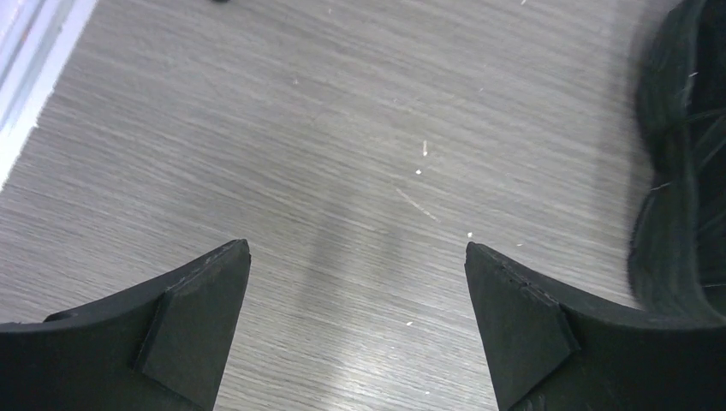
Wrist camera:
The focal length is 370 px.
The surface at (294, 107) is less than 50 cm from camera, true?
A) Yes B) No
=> A) Yes
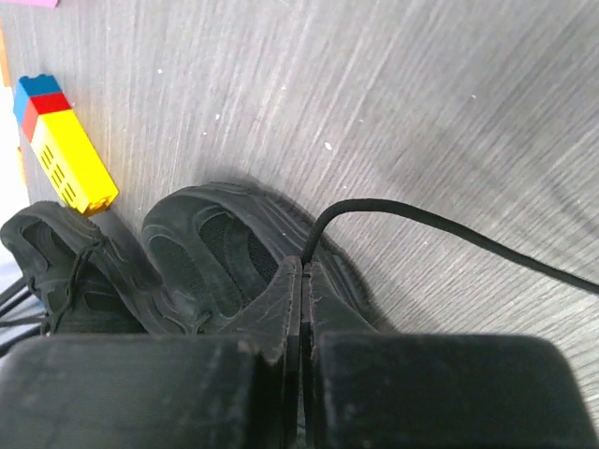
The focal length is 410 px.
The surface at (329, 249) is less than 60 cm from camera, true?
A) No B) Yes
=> B) Yes
